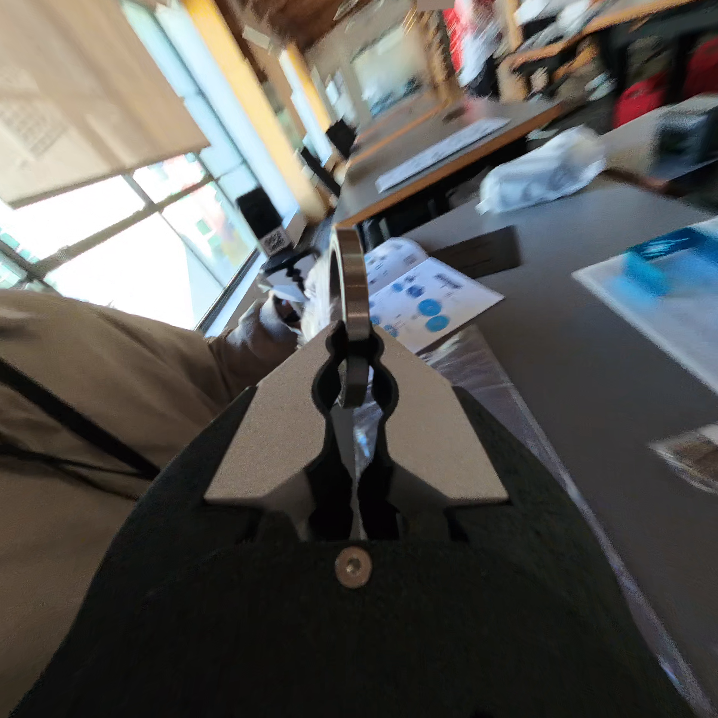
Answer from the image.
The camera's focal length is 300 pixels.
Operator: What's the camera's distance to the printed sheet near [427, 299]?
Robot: 476 millimeters
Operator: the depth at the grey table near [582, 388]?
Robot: 265 millimeters
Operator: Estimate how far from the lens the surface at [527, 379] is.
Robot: 297 millimeters
